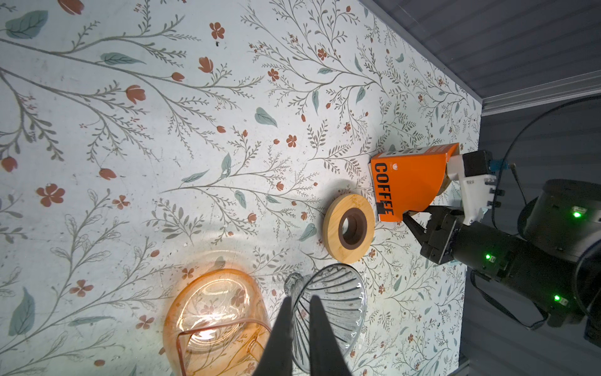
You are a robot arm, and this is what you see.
Between the upright orange box at <406, 182> and point <96, 240>, which is further from where the shot was taken?
Answer: the upright orange box at <406, 182>
What's the camera depth reading for point <181, 13>? Answer in metres.
Answer: 0.218 metres
Looking at this photo, what's the depth of point <60, 110>? Answer in metres.
Answer: 0.176 metres
How far is point <181, 13> from point <146, 134>? Answer in metres.
Answer: 0.122 metres
For this image, determine the depth of point <146, 134>. Answer in metres.
Answer: 0.207 metres
How far does the upright orange box at <406, 182> sit from point <138, 315>? Answer in metres.
Answer: 0.368 metres
am i right that point <67, 293> is further from camera than point <500, 143>
Write 1 for yes and 0 for no.
Answer: 0
